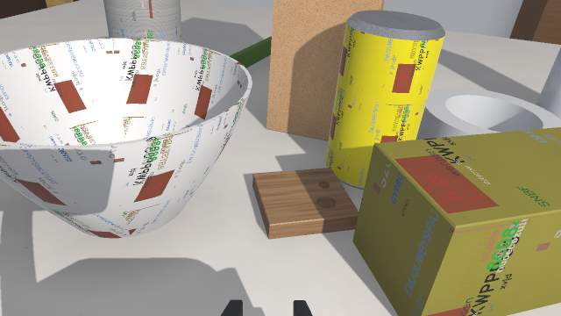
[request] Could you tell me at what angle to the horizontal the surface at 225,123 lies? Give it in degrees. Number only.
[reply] 73
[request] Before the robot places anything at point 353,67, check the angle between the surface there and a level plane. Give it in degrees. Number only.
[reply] 90
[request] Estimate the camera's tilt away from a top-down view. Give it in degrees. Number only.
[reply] 59
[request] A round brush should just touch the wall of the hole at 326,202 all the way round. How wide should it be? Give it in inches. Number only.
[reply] 0.5
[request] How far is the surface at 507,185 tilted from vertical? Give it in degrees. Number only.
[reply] 90
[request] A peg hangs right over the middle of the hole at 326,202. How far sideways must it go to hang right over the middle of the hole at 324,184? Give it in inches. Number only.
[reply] 0.8
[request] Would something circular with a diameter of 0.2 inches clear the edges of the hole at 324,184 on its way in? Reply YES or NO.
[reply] YES.
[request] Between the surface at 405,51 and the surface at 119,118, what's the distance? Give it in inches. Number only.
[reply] 8.4
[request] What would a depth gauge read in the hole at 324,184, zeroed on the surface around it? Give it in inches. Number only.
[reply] 0.2
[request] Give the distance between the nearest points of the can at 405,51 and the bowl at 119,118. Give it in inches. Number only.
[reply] 2.7
